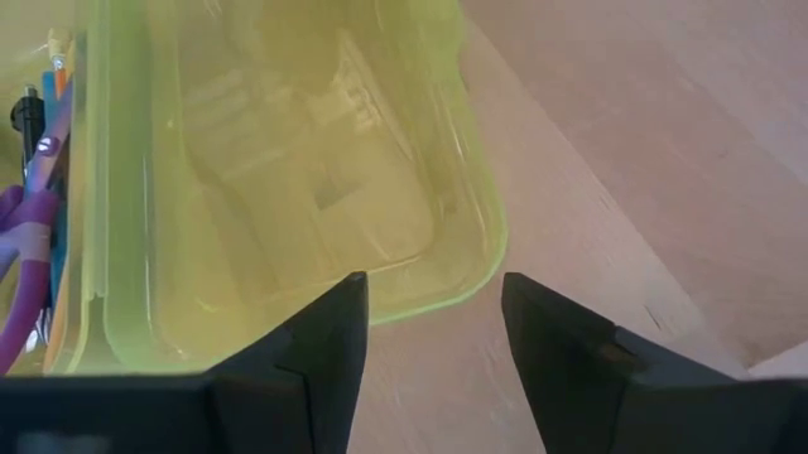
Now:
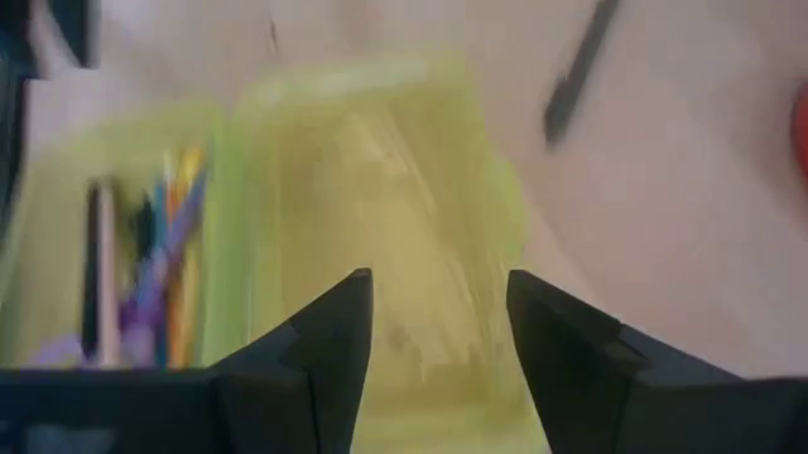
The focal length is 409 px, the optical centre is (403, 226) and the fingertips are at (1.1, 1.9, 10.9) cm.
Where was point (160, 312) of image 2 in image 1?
[56, 201]
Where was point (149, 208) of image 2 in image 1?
[36, 100]
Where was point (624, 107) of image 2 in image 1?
out of view
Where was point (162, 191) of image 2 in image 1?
[50, 77]
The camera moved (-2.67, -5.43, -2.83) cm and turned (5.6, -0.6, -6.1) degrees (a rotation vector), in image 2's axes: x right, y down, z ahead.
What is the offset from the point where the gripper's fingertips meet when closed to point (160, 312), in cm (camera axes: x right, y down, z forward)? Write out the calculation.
In image 1: (56, 201)
Lens distortion: small
With the camera's turn undone = (56, 201) rotated by (-5.6, 0.6, 6.1) degrees = (68, 205)
Parallax in y = 205 - 312 = -107 px
Pixels from centre = 205 - 226 = -21 px
Depth = (focal length × move down - pixels from centre × move ahead) / parallax = (409 × (-5.43) - (-21) × (-2.83)) / (-107) = (-2220.87 - 59.43) / (-107) = -2280.3 / (-107) = 21.3 cm
Right of the camera = (x - centre x) × depth / focal length = (160 - 403) × 21.3 / 409 = -12.7 cm
Down from the camera = (y - centre y) × depth / focal length = (312 - 226) × 21.3 / 409 = 4.5 cm
From the fingertips = (right, down, depth) - fingertips = (-12.7, 4.5, 21.3) - (1.1, 1.9, 10.9) = (-13.8, 2.6, 10.4) cm
Would closing now pinch that exact spot? no
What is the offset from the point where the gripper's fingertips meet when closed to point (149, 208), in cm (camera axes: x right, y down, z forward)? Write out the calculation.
In image 1: (36, 100)
Lens distortion: small
With the camera's turn undone = (36, 100) rotated by (-5.6, 0.6, 6.1) degrees = (67, 107)
Parallax in y = 107 - 208 = -101 px
Pixels from centre = 107 - 226 = -119 px
Depth = (focal length × move down - pixels from centre × move ahead) / parallax = (409 × (-5.43) - (-119) × (-2.83)) / (-101) = (-2220.87 - 336.77) / (-101) = -2557.64 / (-101) = 25.3 cm
Right of the camera ≈ -15.9 cm
Down from the camera ≈ -1.1 cm
From the fingertips = (right, down, depth) - fingertips = (-15.9, -1.1, 25.3) - (1.1, 1.9, 10.9) = (-17.0, -3.0, 14.4) cm
Would closing now pinch that exact spot? no
